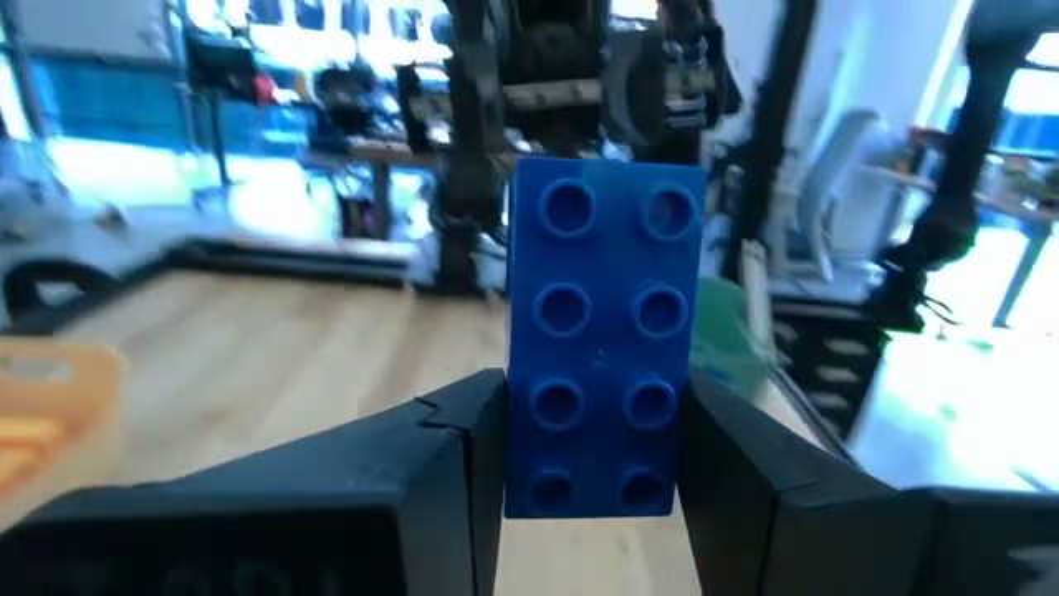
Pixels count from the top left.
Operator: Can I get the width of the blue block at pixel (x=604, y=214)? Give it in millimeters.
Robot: Approximately 31 mm.
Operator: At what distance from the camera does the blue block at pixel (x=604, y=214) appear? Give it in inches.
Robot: 4 in, roughly.
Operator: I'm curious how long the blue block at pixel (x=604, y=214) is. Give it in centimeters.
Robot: close to 6 cm
